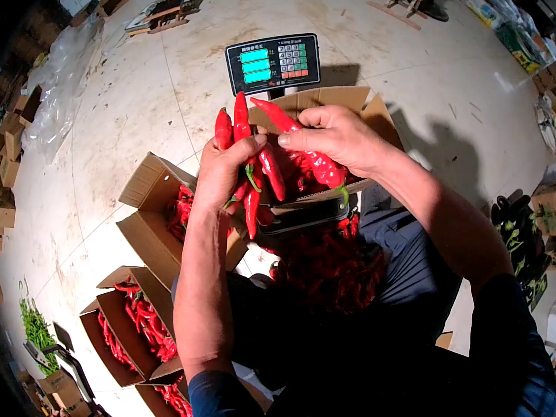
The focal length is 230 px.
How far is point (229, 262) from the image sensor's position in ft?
1.698

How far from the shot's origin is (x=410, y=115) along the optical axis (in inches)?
30.86

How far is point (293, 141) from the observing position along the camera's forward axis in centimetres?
24.3

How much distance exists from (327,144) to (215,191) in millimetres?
139

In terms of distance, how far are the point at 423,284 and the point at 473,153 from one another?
0.872 metres

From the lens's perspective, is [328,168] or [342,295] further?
[342,295]

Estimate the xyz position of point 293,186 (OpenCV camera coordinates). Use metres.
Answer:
(0.040, -0.058, 0.592)

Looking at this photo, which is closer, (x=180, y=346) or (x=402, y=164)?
(x=402, y=164)

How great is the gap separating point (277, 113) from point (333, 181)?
10.4 cm

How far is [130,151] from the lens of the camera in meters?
0.871

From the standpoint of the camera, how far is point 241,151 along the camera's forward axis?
251 mm

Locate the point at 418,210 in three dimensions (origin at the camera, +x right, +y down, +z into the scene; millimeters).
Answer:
(177, 1, 248)

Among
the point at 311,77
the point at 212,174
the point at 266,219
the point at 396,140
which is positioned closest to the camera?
the point at 212,174

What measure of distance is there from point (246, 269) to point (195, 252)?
518 millimetres

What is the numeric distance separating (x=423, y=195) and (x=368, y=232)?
0.393 meters

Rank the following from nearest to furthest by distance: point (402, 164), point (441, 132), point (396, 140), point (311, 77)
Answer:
point (402, 164) < point (396, 140) < point (311, 77) < point (441, 132)

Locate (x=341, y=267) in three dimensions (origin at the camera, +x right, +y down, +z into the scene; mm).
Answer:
(187, 177, 647)

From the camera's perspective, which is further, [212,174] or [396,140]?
[396,140]

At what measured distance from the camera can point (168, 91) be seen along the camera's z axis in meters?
0.855

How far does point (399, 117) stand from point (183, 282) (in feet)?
3.081

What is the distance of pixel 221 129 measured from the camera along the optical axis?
266 mm

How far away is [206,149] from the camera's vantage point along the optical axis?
0.281m

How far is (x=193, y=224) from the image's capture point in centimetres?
27.7
